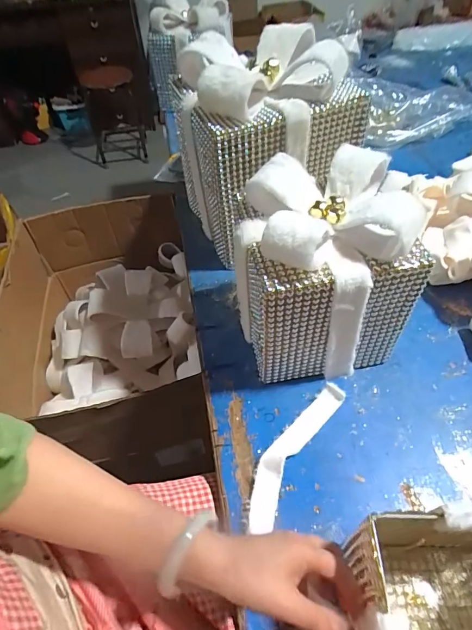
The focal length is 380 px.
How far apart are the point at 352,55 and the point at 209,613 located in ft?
5.802

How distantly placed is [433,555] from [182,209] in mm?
1047

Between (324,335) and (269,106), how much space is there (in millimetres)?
391

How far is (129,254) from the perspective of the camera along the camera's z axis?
4.534 ft

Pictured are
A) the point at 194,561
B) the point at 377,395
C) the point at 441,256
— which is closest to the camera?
the point at 194,561

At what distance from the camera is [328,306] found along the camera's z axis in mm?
462

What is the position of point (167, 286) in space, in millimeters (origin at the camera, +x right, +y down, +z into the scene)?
(-221, -90, 1232)

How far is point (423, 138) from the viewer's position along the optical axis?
3.744ft

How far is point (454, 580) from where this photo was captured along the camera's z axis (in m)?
0.408

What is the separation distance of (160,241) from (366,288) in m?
1.009

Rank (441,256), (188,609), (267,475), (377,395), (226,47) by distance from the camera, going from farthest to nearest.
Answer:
(226,47), (441,256), (377,395), (267,475), (188,609)

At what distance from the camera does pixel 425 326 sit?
2.141 feet

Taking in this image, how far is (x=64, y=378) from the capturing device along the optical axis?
1135mm

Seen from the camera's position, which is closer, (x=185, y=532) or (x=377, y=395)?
(x=185, y=532)

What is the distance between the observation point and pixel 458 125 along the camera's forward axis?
46.85 inches

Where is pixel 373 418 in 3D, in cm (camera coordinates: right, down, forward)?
(19.4, 14.5, 54.0)

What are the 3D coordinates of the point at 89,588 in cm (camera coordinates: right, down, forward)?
(-14.3, 26.8, 37.5)

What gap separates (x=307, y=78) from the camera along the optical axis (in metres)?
0.714

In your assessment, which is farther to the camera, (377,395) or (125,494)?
(377,395)

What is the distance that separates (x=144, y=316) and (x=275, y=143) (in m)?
0.648

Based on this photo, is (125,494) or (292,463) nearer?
(125,494)

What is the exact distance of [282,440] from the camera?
507mm

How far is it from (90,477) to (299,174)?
1.445 feet
